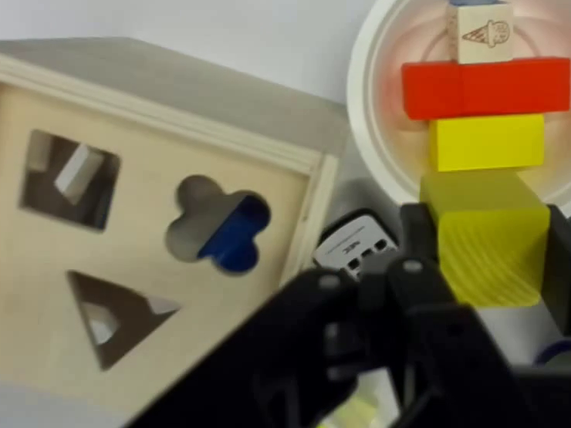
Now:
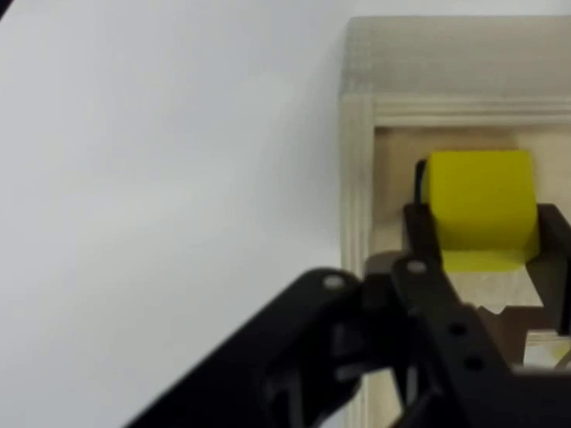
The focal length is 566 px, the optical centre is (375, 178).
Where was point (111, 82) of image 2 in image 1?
out of view
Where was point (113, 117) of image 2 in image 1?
out of view
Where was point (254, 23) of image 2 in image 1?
[49, 6]
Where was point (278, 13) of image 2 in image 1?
[72, 5]
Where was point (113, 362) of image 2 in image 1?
out of view
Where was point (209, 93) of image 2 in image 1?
out of view
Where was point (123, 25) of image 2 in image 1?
out of view
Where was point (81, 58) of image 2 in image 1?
out of view
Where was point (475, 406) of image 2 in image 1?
on the gripper
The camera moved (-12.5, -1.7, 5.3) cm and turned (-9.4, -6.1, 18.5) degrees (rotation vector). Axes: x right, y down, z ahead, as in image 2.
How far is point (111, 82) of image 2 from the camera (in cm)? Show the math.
Match in image 1: out of view, so can't triangulate
Depth ~ 29.1 cm
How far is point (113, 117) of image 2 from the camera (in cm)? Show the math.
Match in image 1: out of view, so can't triangulate
Depth ~ 29.8 cm
